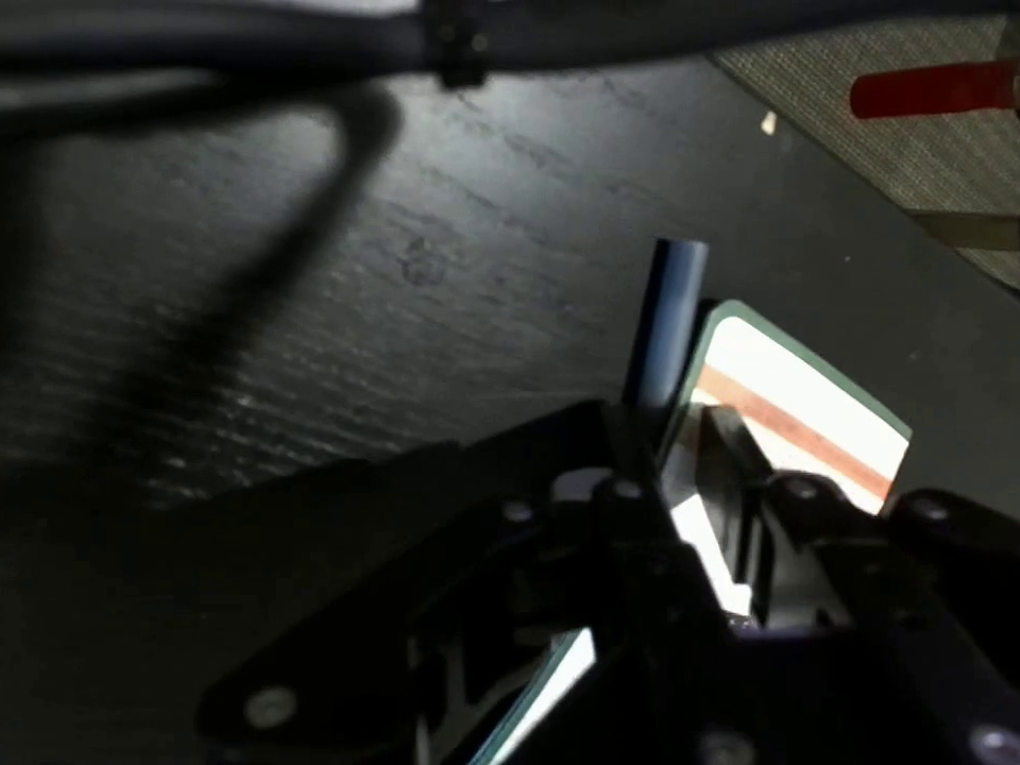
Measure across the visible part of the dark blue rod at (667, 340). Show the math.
Actual size ≈ 1.2 cm
Edges: (636, 334), (690, 346)
Size in pixels = √((690 − 636)² + (346 − 334)²) = 55 px
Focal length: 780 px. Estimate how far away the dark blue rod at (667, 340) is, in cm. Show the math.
Depth = focal length × actual size / size in pixels = 780 × 1.2 / 55 = 17.0 cm
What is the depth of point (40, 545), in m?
0.125
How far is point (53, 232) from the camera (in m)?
0.114
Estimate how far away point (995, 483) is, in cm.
26.6
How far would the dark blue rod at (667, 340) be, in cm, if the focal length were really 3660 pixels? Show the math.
Depth = focal length × actual size / size in pixels = 3660 × 1.2 / 55 = 79.9 cm
